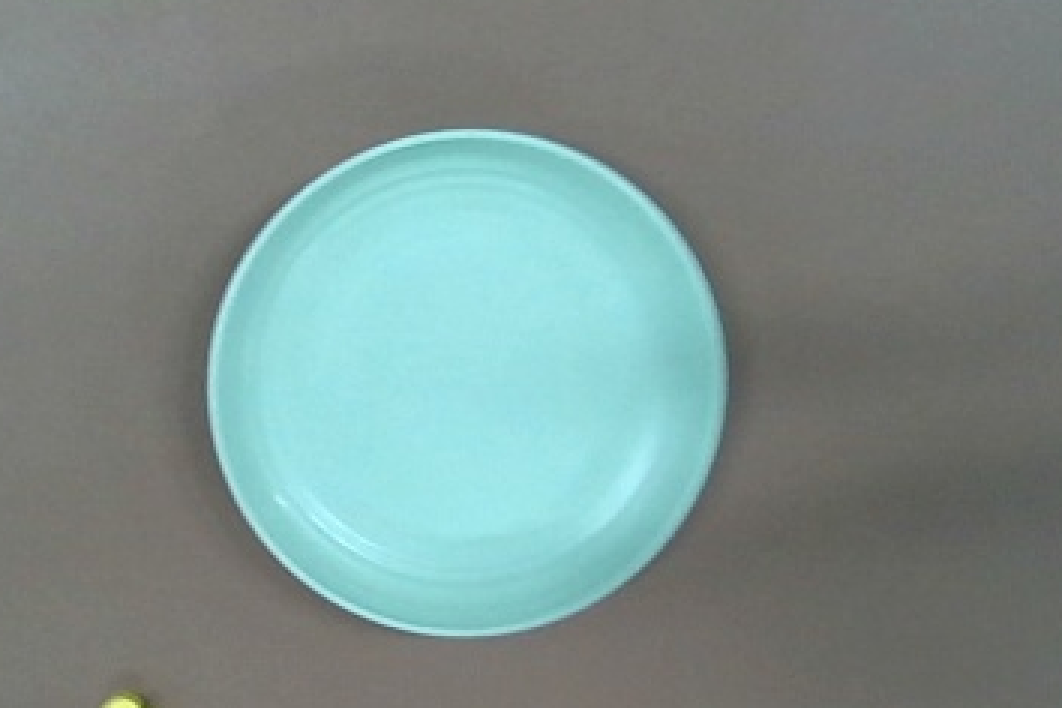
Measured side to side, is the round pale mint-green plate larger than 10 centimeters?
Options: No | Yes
Yes

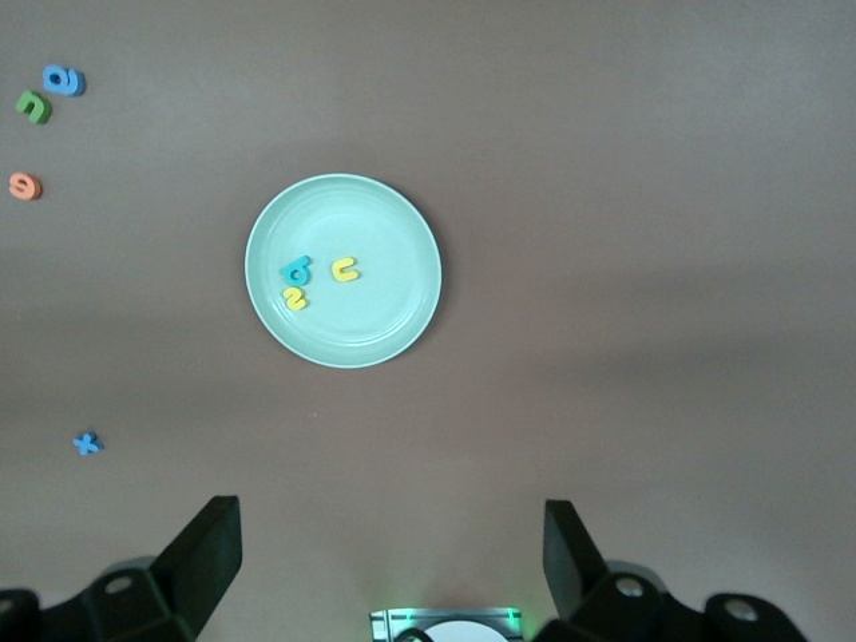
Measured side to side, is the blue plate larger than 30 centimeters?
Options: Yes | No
No

